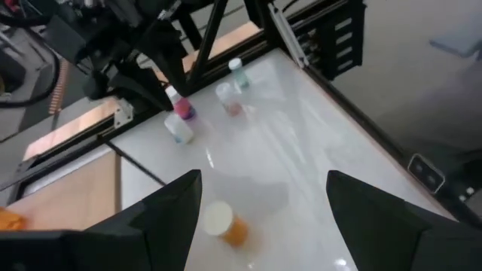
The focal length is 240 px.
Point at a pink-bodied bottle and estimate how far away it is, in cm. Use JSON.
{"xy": [184, 110], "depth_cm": 51.8}
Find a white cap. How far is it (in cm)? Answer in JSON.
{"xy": [218, 214], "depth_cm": 31.7}
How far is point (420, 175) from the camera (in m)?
0.301
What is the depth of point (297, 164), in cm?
39.3
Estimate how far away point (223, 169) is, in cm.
43.5
